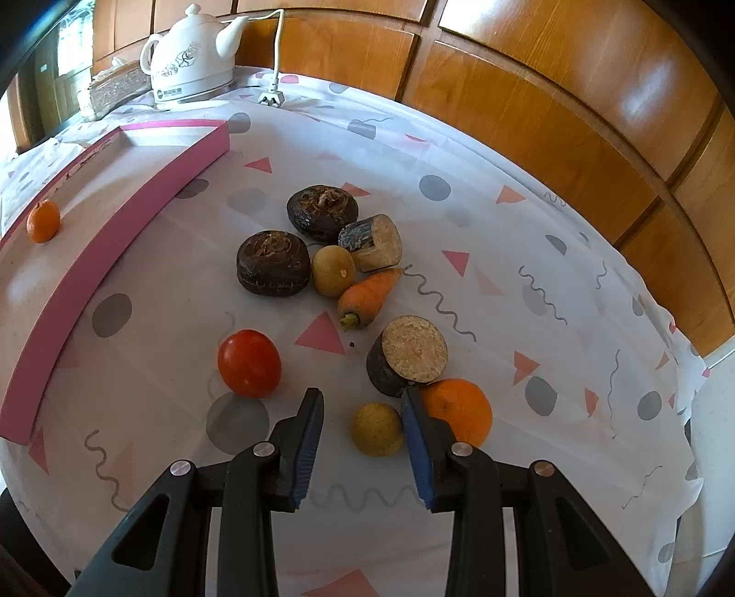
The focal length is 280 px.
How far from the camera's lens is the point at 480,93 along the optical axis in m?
0.257

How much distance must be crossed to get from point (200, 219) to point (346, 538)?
0.708ft

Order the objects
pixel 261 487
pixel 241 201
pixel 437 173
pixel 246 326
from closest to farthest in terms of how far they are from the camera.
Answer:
pixel 261 487, pixel 246 326, pixel 241 201, pixel 437 173

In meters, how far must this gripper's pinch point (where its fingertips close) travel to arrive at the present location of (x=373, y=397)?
0.015

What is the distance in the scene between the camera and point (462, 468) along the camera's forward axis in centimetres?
6.8

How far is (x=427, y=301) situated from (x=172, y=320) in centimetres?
15.8

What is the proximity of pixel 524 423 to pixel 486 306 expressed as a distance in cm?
8.9

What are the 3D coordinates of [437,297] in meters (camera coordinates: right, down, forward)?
(0.051, -0.015, 0.187)

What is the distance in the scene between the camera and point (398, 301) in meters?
0.178

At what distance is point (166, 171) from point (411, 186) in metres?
0.214

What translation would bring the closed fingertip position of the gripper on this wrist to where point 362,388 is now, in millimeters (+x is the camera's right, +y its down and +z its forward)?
(-1, -1, 15)

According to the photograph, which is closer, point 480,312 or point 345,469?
point 345,469

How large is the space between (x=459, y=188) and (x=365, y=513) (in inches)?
10.89

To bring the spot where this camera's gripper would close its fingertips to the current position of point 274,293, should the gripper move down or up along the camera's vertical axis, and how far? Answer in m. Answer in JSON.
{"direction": "up", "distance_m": 0.051}

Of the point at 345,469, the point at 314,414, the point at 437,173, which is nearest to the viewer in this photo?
the point at 314,414

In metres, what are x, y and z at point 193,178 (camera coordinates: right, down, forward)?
(-0.143, -0.121, 0.188)

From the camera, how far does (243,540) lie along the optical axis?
43 millimetres

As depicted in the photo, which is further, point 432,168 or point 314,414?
point 432,168

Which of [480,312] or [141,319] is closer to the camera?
[141,319]

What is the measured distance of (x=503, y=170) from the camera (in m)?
0.298

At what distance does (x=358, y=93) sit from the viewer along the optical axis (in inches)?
12.23

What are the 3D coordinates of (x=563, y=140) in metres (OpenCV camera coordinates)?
(0.263, -0.234, 0.241)

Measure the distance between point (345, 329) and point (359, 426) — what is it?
5.6 centimetres

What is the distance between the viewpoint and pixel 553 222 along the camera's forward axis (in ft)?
0.758

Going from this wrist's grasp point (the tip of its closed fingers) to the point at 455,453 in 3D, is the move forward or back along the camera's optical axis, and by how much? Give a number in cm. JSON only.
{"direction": "back", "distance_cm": 5.6}

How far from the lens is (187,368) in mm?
124

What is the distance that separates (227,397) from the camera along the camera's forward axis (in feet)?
0.404
